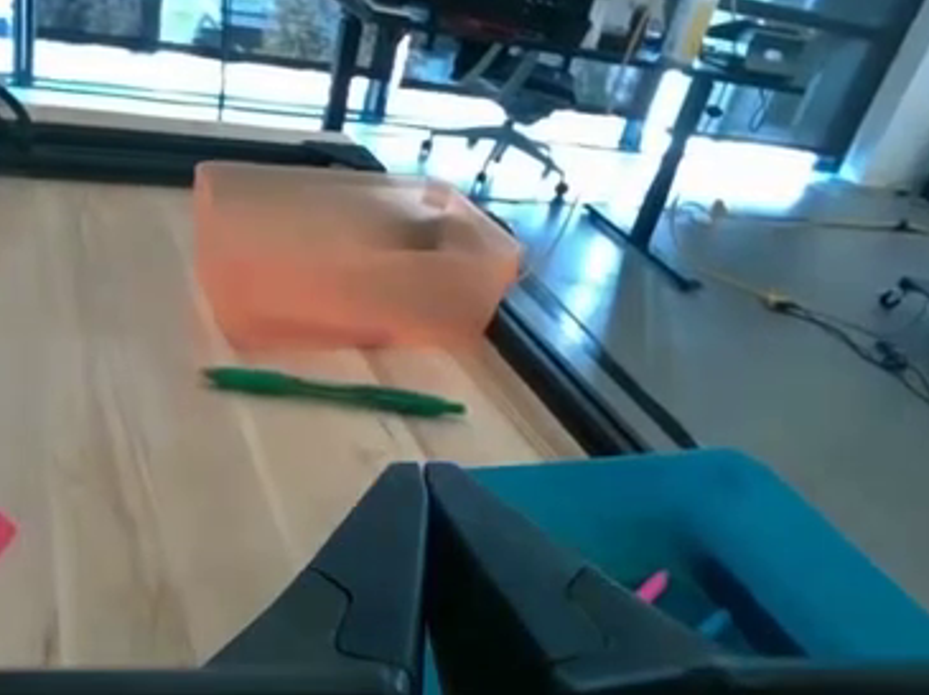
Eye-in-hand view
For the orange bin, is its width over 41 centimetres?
Nope.

